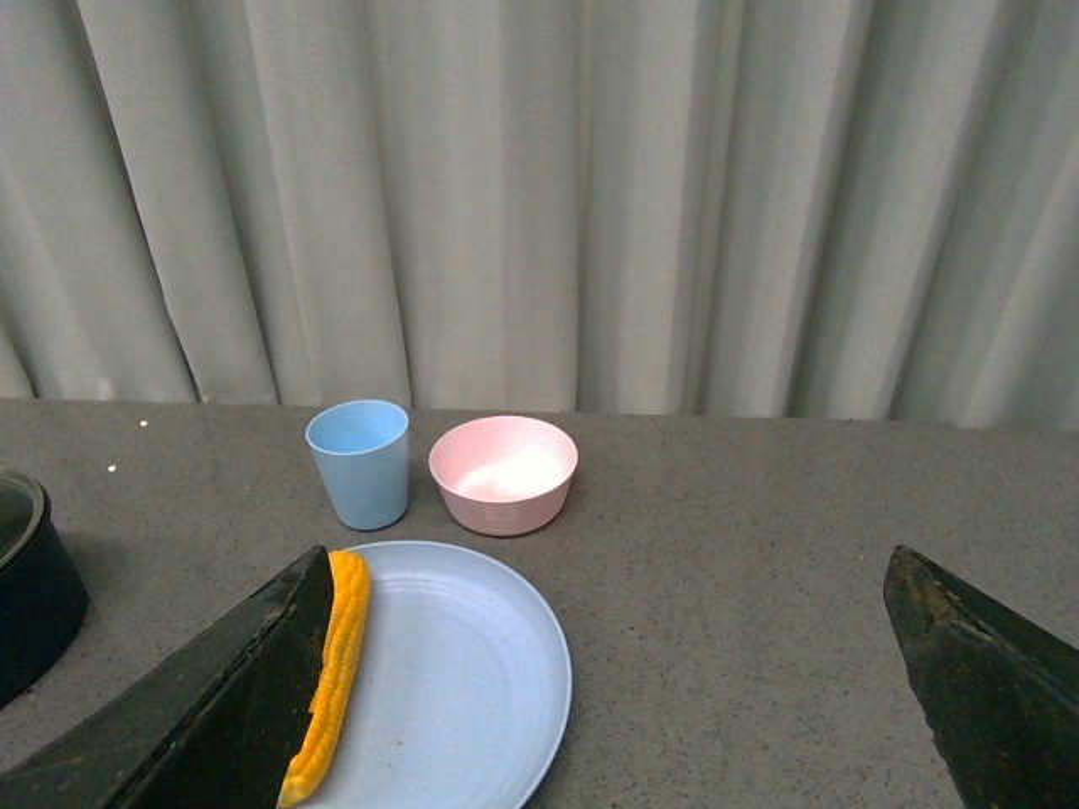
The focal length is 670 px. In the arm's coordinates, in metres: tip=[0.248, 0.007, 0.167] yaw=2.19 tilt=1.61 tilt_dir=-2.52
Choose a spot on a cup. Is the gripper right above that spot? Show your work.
Cup: at (361, 487)
Going straight down, the gripper lands: below the image
Offset right in the image ≈ -0.150 m
Offset up in the image ≈ 0.340 m
Image right, in the arm's axes = (cos(yaw), sin(yaw)) = (cos(2.19), sin(2.19)) = (-0.580, 0.814)
Image up, in the arm's axes = (-sin(yaw), cos(yaw)) = (-0.814, -0.580)
Move = offset right × image right + offset up × image up = -0.150 × (-0.580, 0.814) + 0.340 × (-0.814, -0.580) = (-0.190, -0.319) m
Goal = tip + move = (0.248, 0.007) + (-0.190, -0.319) = (0.058, -0.312) m
Length of the move = √((-0.190)² + (-0.319)²) = 0.371 m
Lined up (within 0.02 m)? 0.371 ≥ 0.02, so no
